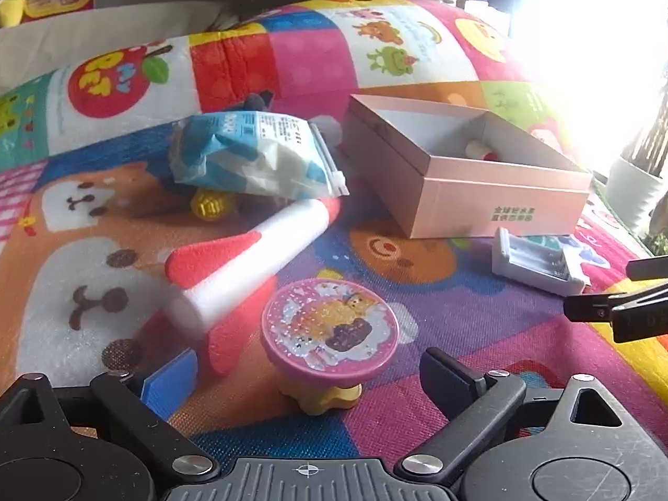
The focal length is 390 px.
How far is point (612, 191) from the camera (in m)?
1.338
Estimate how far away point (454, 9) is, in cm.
57.9
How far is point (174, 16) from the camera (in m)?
0.842
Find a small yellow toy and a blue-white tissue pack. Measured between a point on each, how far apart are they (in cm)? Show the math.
Small yellow toy: pixel (208, 205), depth ≈ 26.7 cm
Blue-white tissue pack: pixel (254, 155), depth ≈ 24.2 cm
Offset across the image ≈ 4.5 cm
Depth offset = 26.7 − 24.2 = 2.5 cm
Distance = √(offset across the image² + depth offset²) = √(4.5² + 2.5²) = 5.1 cm
